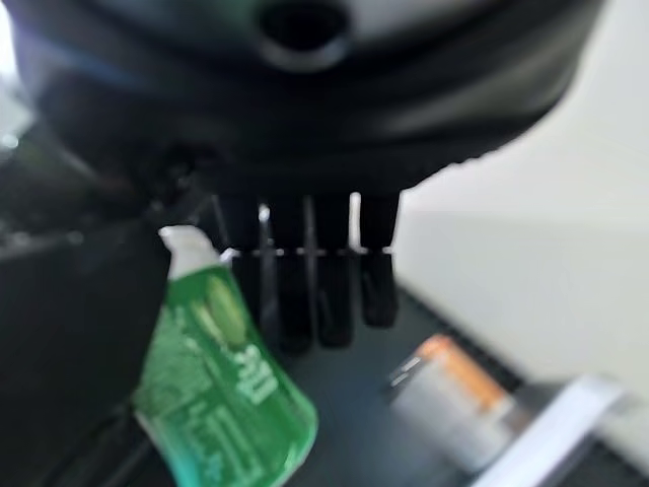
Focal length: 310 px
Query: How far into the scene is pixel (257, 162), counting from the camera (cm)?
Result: 6.0 centimeters
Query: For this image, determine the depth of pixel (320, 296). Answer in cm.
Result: 11.0 centimeters
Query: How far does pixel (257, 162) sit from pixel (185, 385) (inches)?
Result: 2.4 inches
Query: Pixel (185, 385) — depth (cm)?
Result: 8.2 centimeters
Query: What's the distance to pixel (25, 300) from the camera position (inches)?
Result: 1.9 inches
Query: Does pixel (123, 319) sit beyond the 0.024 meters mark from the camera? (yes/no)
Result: Yes
